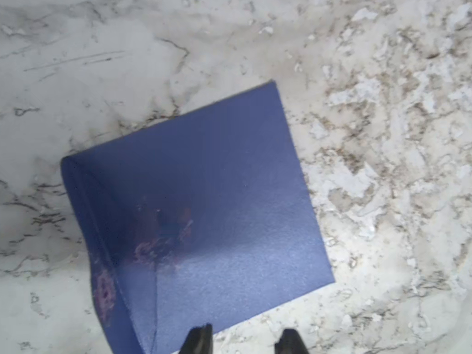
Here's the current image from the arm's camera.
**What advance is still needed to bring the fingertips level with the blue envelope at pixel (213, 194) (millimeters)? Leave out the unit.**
77

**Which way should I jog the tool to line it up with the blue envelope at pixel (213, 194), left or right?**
left

